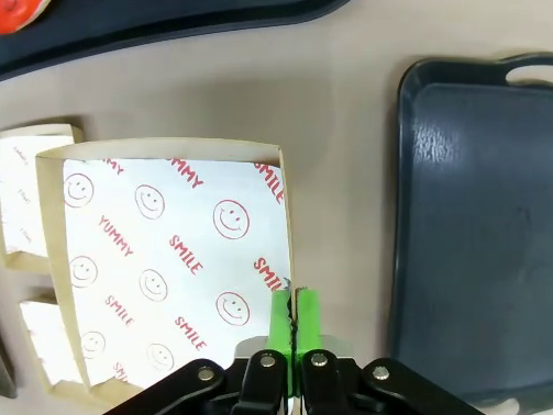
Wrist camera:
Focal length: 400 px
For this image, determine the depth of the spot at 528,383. About 38.6cm
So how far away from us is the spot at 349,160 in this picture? About 33.4cm
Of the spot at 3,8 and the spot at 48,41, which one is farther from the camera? The spot at 48,41
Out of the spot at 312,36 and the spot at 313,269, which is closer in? The spot at 312,36
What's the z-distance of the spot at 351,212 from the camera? About 34.6cm
